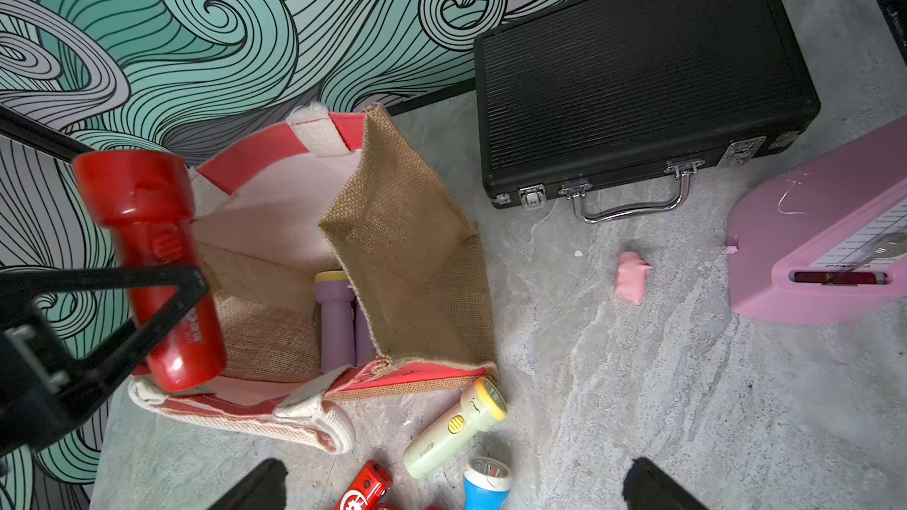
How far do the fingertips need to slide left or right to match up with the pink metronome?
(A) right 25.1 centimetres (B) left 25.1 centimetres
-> A
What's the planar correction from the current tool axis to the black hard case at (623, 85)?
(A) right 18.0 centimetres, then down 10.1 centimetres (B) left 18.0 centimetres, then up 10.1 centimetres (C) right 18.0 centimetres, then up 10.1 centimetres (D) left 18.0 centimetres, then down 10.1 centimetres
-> C
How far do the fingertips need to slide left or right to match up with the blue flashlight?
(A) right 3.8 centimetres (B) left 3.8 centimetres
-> A
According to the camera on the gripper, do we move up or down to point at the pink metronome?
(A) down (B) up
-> B
